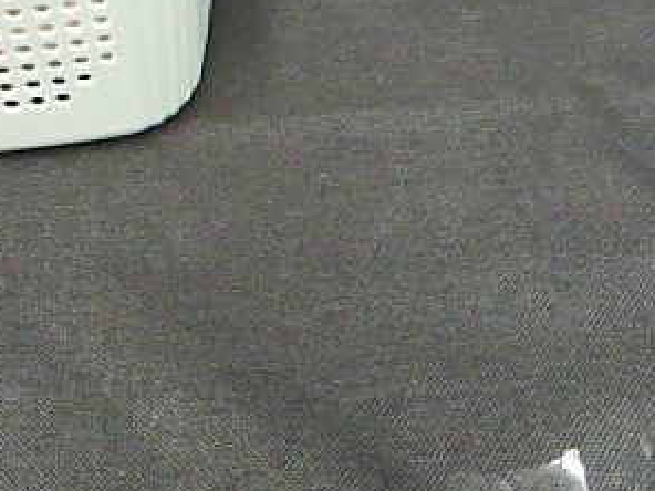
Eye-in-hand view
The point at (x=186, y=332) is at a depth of 41.6 centimetres.
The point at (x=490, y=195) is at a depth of 45.6 centimetres.
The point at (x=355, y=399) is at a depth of 40.3 centimetres.
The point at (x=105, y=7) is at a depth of 39.3 centimetres.
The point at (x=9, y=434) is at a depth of 39.1 centimetres.
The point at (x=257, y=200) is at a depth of 45.1 centimetres.
